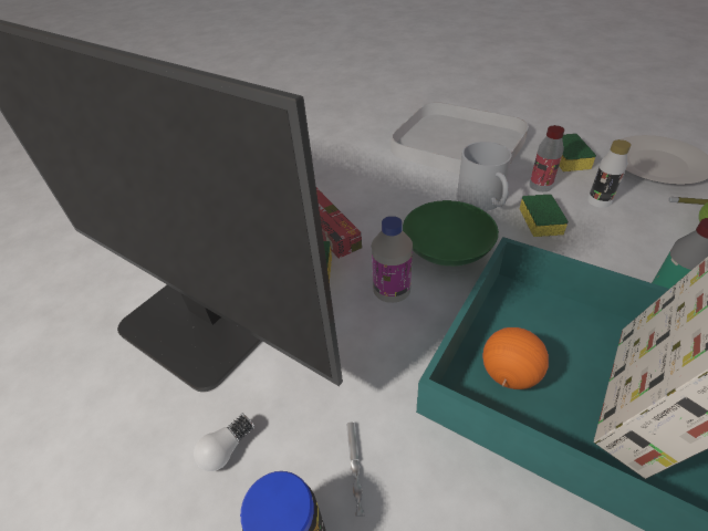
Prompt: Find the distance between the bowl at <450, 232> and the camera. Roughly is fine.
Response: Approx. 83 cm.

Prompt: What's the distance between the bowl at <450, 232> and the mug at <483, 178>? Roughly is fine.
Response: Approx. 12 cm.

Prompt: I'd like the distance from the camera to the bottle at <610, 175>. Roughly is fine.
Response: Approx. 82 cm.

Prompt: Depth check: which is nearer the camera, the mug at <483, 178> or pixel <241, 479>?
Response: Pixel <241, 479>.

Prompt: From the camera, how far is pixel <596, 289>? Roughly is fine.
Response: Approx. 67 cm.

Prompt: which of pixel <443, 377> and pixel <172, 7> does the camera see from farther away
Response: Pixel <172, 7>.

